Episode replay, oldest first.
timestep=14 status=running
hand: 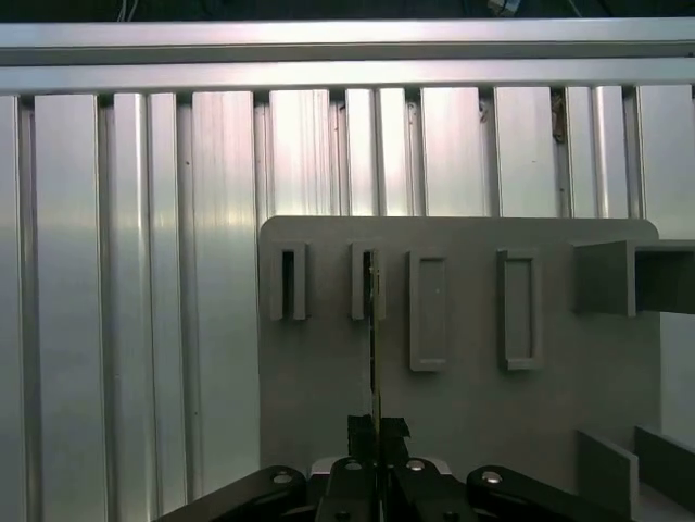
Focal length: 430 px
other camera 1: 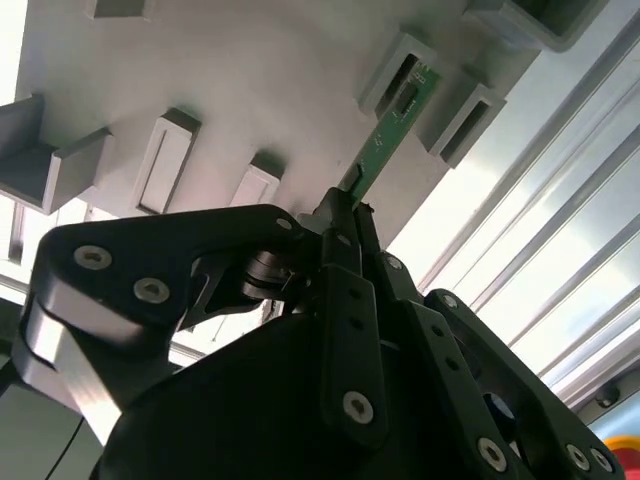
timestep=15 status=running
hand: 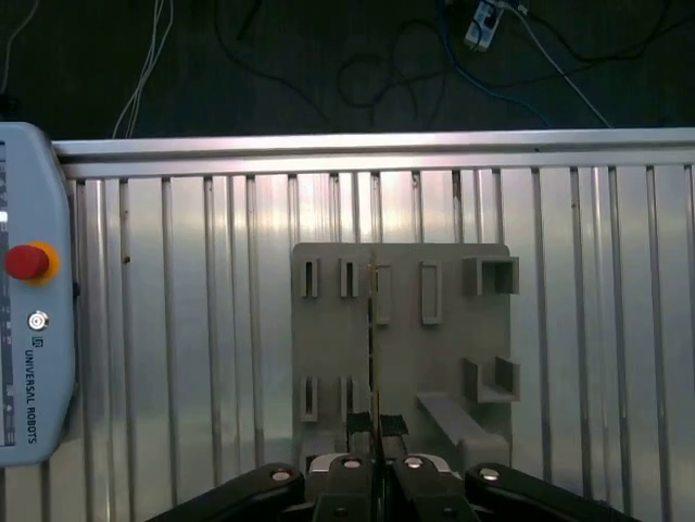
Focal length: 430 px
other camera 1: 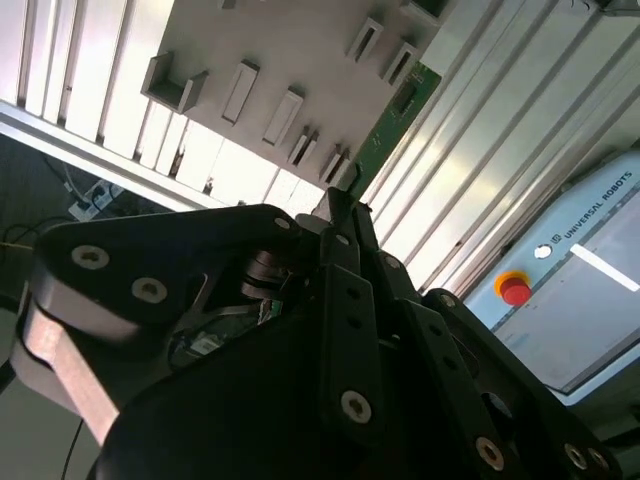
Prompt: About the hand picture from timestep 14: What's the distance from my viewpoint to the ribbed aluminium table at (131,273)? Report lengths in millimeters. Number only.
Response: 219

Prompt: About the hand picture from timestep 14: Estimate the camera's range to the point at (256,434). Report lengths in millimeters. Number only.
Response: 217

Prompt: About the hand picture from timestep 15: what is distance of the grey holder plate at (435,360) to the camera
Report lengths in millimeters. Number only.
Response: 405

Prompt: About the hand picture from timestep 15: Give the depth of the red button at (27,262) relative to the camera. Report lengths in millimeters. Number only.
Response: 346

